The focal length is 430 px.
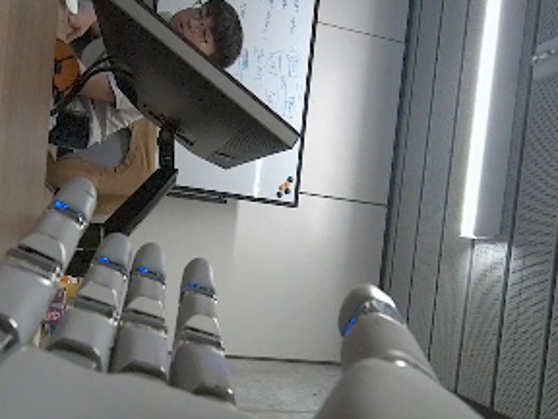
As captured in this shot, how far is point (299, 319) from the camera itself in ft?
7.842

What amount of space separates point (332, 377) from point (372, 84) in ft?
4.969

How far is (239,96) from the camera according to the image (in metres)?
0.672

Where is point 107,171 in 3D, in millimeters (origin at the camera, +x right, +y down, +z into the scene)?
(-675, -132, 1637)

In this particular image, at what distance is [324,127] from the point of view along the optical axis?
2.501 meters

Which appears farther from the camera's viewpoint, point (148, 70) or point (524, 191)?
point (524, 191)

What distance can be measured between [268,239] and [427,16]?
1.376m

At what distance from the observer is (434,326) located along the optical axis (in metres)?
2.089

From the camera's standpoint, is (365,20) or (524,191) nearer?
(524,191)

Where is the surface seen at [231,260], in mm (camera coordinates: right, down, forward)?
(-267, 263, 2289)

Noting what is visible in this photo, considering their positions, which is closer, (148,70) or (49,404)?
(49,404)

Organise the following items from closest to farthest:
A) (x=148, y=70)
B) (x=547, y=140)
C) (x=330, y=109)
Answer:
(x=148, y=70) → (x=547, y=140) → (x=330, y=109)

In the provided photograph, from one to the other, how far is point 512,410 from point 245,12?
1.949 m

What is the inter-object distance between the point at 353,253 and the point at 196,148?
5.502 ft

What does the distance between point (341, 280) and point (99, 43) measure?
165.0 centimetres

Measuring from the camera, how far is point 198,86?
2.283 ft

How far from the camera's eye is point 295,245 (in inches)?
94.74

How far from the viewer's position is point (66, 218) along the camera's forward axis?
0.122 meters

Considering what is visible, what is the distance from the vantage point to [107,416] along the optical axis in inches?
2.44

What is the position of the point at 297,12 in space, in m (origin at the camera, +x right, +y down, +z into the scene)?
(0.069, -0.868, 2.263)

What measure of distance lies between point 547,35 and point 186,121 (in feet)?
5.119

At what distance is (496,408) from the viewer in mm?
1708

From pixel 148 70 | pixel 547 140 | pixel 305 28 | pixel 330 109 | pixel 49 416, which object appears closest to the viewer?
pixel 49 416
